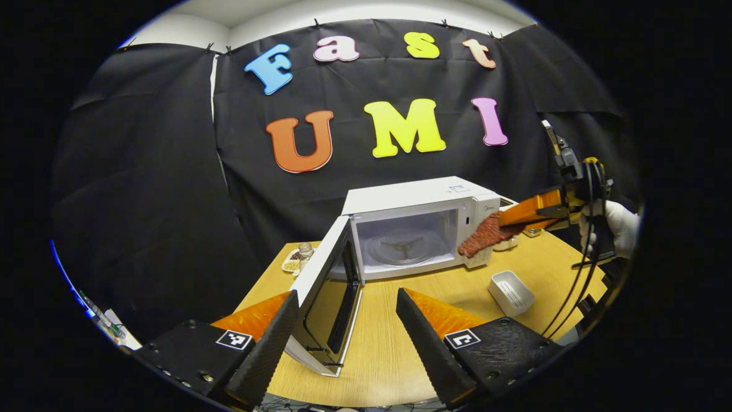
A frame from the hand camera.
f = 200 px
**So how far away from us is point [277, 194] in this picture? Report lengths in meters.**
Approx. 0.792 meters

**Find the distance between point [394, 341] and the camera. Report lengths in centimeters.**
Approx. 30.3 centimeters

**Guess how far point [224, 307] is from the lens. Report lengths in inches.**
Approx. 24.2 inches

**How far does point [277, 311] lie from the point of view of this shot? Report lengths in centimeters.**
Approx. 10.0 centimeters

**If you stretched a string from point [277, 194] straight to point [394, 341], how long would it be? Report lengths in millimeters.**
Approx. 746 millimeters

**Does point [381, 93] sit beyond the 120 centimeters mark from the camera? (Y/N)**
N

